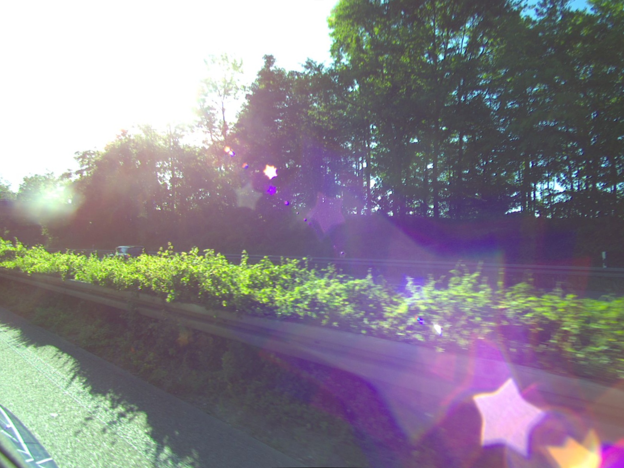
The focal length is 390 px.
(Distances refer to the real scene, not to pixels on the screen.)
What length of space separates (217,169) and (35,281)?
28093 millimetres

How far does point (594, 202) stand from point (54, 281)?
18.7 meters

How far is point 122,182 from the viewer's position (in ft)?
141

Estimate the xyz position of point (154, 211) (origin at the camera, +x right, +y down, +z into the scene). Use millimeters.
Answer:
(-19924, -2818, 49810)

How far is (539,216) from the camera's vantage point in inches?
692

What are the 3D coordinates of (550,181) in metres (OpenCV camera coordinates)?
(10.62, -2.29, 17.05)

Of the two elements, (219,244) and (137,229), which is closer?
(219,244)

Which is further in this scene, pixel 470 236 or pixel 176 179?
pixel 176 179

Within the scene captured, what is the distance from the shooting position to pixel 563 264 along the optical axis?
16542 millimetres

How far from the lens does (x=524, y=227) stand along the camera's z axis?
18.1 m

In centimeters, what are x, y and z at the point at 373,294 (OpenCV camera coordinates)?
(205, 194, 1290)

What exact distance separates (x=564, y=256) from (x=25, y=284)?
19698 mm

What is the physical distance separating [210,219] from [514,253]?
26.0m

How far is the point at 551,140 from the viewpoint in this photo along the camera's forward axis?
1368cm

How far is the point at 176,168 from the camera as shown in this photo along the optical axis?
4217 centimetres

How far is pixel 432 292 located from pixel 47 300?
10.8 metres

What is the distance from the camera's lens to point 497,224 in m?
21.0

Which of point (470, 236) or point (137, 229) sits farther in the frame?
point (137, 229)

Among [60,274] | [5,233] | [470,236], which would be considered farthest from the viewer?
[5,233]

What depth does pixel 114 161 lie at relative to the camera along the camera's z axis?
43.1 meters

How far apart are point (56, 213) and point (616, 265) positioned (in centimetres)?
5656

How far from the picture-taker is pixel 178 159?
4264 cm

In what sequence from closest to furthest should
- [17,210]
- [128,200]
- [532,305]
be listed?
1. [532,305]
2. [128,200]
3. [17,210]
